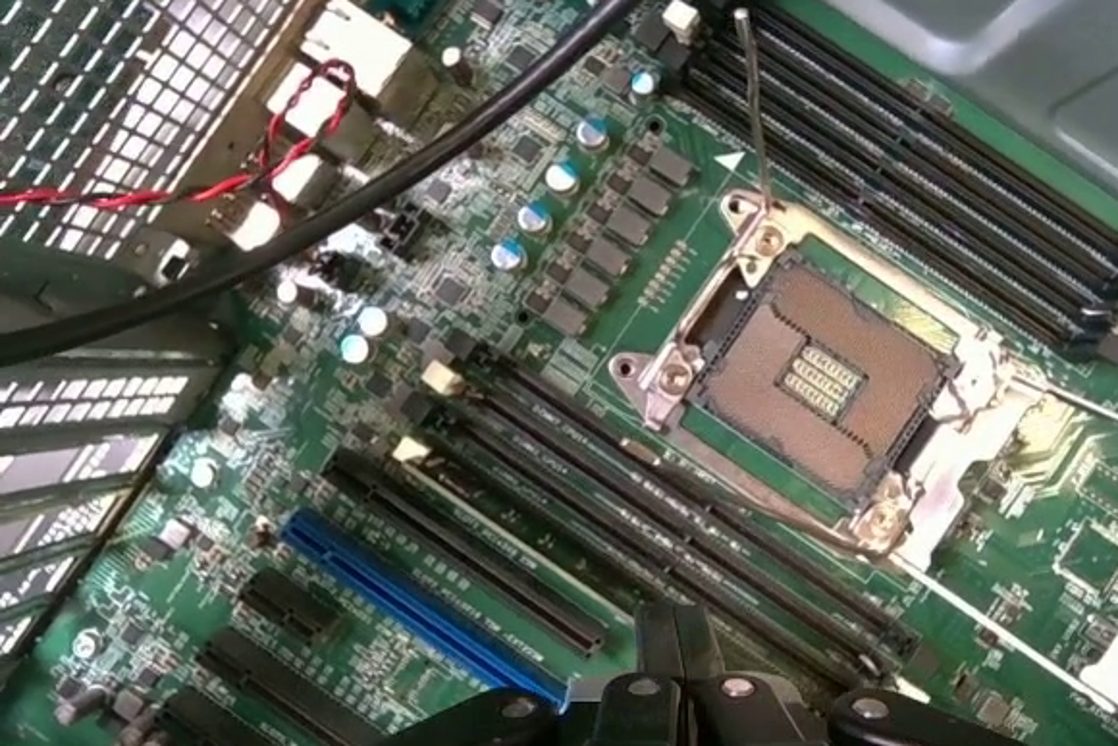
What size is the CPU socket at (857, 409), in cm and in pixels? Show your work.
True span ≈ 8.6 cm
Edges: (695, 302), (961, 479)
Apparent span = sqrt((961 - 695)^2 + (479 - 302)^2) = 320 px
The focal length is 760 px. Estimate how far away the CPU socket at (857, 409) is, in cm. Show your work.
Depth = focal length * true span / apparent span = 760 * 8.6 / 320 = 20.4 cm
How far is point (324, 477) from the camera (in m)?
0.206
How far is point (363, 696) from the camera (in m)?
0.213
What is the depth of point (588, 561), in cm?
20.7
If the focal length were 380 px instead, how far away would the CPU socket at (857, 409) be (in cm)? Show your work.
Depth = focal length * true span / apparent span = 380 * 8.6 / 320 = 10.2 cm
